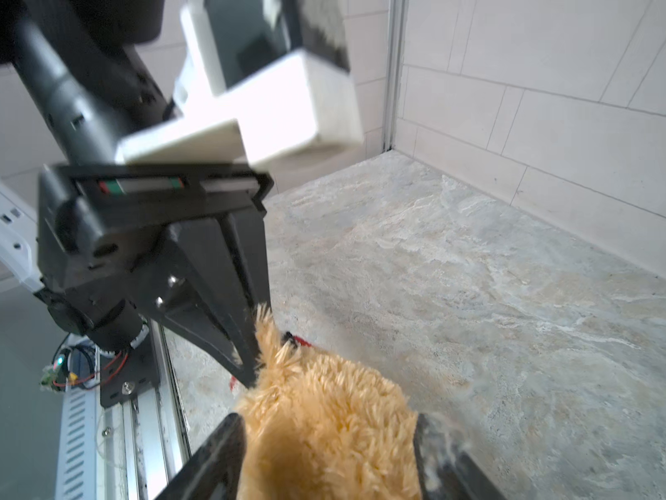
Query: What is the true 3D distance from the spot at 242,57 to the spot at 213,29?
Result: ~0.013 meters.
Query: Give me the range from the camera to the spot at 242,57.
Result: ~0.081 meters.
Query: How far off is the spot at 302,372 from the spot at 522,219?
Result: ~0.630 meters.
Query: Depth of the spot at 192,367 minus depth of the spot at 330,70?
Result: ~0.304 meters.
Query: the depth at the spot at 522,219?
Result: ~0.596 meters.
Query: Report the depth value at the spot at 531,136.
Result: ~0.588 meters.
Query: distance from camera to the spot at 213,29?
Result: ~0.084 meters.
